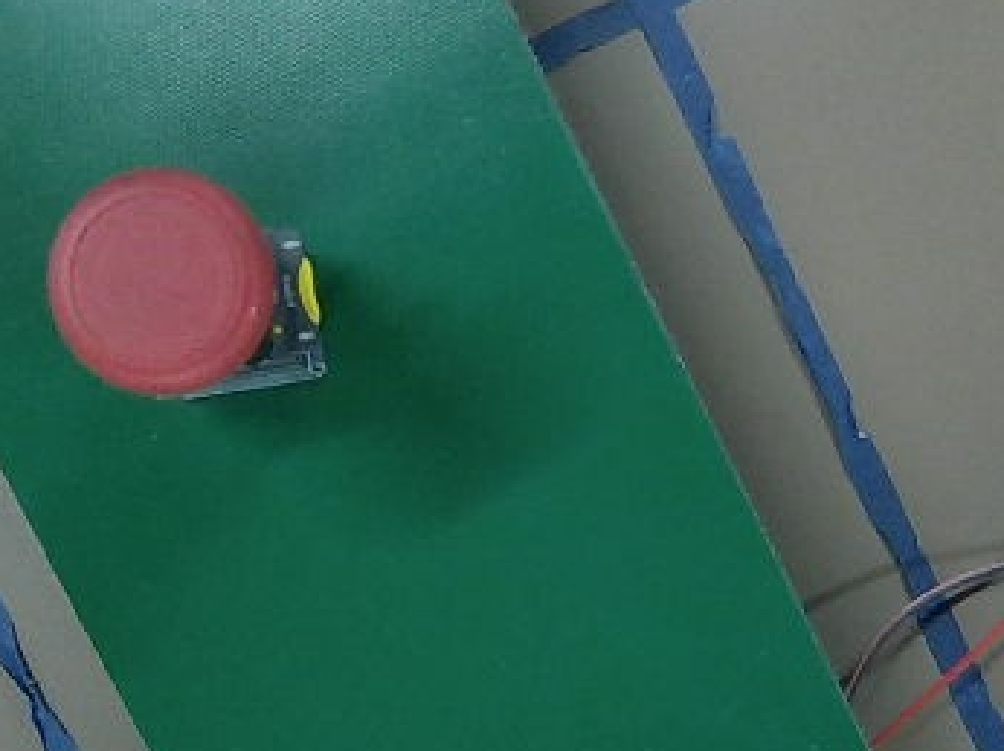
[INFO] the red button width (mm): 37
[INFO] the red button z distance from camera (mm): 221
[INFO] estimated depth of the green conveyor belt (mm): 307
